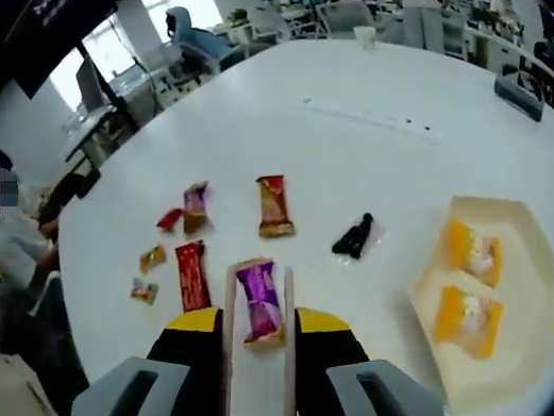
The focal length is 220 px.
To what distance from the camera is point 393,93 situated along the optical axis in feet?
1.198

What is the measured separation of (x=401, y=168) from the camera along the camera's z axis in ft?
0.824

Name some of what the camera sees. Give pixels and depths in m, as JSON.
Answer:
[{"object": "purple-wrapped snack bar", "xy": [259, 304], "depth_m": 0.181}, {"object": "white table", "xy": [361, 144], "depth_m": 0.295}]

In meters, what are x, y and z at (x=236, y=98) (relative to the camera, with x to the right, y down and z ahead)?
(-0.096, -0.272, 0.506)

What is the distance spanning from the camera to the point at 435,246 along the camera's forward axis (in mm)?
182

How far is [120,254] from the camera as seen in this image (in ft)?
0.910

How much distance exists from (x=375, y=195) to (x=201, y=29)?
203.1 cm

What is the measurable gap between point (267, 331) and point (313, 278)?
0.064 m

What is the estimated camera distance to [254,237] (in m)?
0.244

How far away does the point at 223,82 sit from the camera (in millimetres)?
632

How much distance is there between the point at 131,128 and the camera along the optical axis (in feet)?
2.587

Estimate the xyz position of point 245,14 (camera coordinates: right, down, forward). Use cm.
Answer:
(-44.0, -319.5, 266.6)

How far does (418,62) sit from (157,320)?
817mm

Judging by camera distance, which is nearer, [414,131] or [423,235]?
[423,235]

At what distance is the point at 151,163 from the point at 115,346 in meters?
0.364

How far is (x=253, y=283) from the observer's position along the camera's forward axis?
19.6 centimetres

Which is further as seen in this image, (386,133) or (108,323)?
(386,133)

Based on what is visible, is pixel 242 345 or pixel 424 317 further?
pixel 242 345
